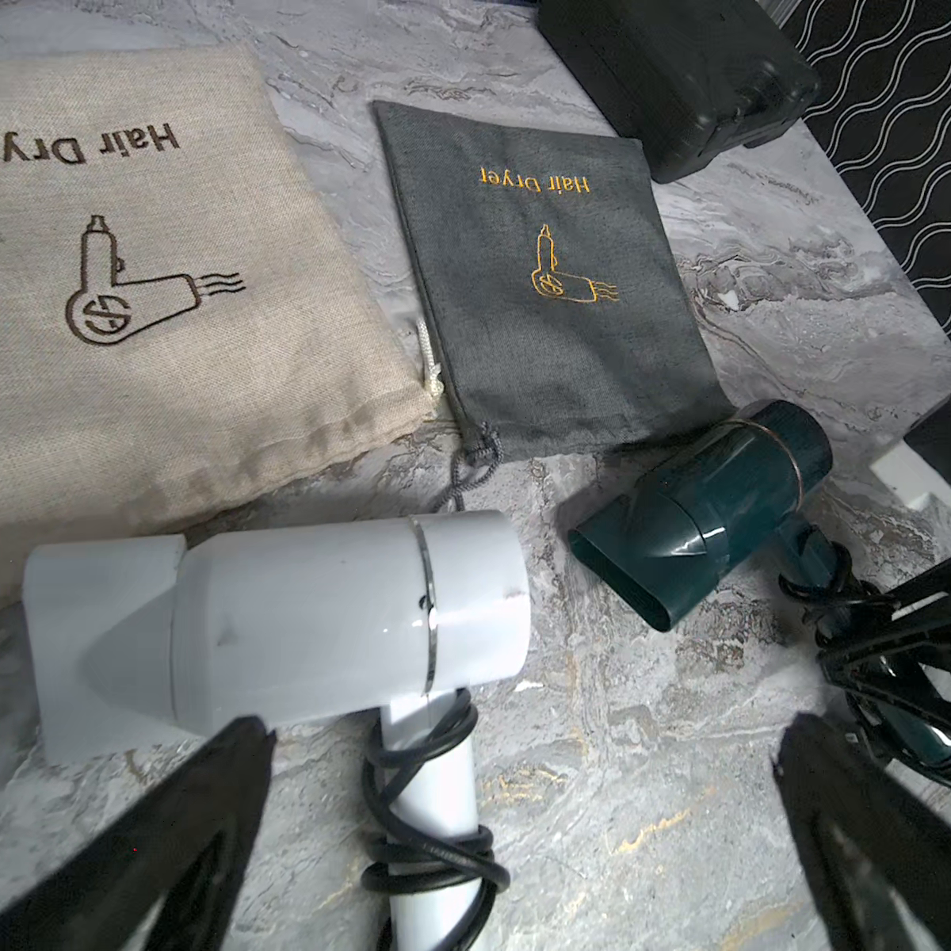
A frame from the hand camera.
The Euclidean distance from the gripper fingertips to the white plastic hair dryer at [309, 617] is 4.2 inches.
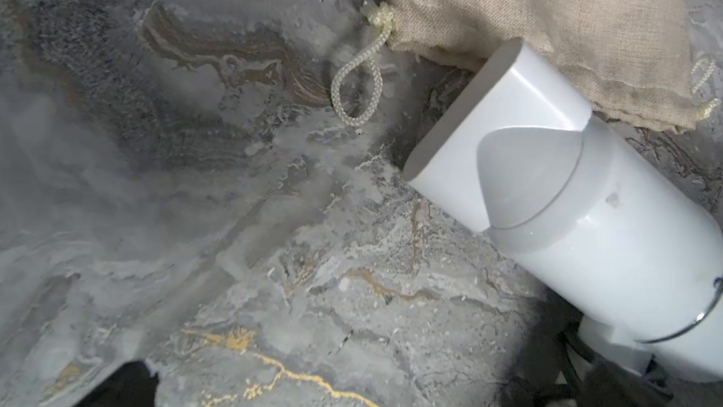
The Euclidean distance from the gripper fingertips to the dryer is 4.2 inches.
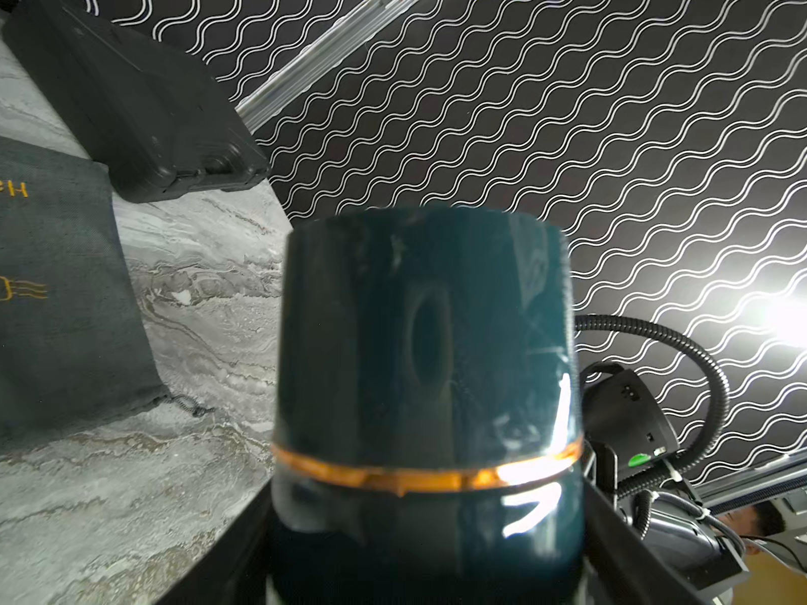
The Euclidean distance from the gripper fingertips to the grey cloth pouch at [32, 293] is 14.0 inches.
